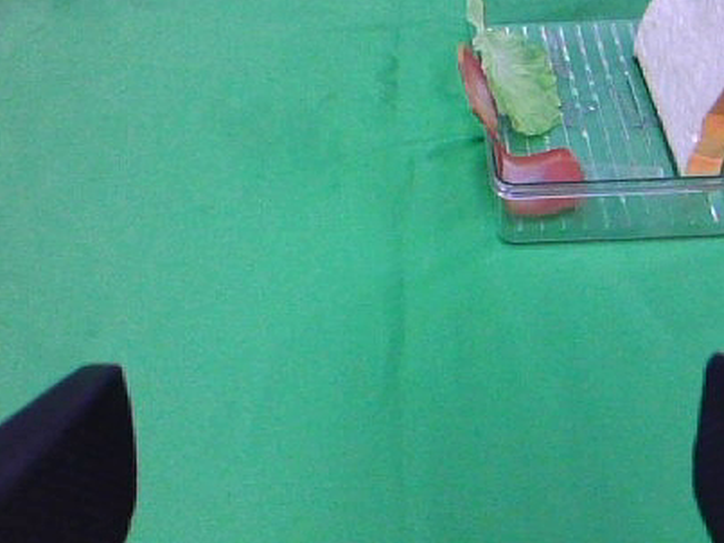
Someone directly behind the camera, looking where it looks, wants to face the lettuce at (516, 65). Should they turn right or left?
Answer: Right.
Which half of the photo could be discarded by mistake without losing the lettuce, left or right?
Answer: Left.
